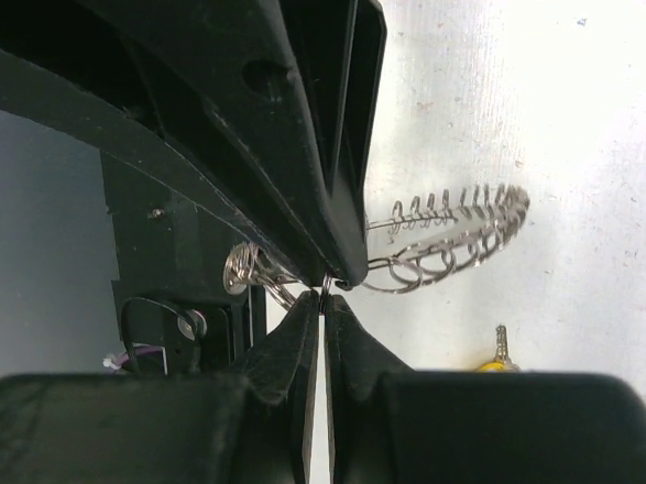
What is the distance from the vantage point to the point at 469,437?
3.0 centimetres

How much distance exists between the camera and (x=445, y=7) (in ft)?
0.95

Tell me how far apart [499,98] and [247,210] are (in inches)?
9.93

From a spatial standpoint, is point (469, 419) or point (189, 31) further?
point (189, 31)

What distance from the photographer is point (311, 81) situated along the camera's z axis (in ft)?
0.35

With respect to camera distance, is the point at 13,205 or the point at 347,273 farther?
the point at 13,205

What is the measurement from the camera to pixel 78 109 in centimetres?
7.8

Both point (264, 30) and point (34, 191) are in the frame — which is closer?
point (264, 30)

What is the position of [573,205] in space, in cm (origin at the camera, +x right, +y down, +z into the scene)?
(17.4, -2.6, 29.6)

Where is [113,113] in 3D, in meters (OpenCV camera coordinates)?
(-0.038, -0.023, 0.079)

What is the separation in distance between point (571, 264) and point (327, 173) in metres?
0.26

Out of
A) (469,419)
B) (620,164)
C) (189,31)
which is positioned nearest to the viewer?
(469,419)

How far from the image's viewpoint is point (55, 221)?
42.7 cm

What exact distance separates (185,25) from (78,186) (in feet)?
1.34

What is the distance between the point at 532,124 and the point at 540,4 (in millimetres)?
75

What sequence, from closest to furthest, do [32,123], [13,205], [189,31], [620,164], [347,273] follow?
[189,31] → [347,273] → [620,164] → [32,123] → [13,205]

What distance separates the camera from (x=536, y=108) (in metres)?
0.29

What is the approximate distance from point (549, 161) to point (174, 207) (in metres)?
0.30

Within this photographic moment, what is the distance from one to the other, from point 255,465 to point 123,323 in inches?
16.83

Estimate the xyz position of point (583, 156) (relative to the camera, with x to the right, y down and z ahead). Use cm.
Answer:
(17.6, -5.7, 28.8)

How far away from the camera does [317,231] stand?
112 mm

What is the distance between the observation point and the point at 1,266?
0.46 meters

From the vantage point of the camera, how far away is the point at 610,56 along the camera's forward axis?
27.1 centimetres
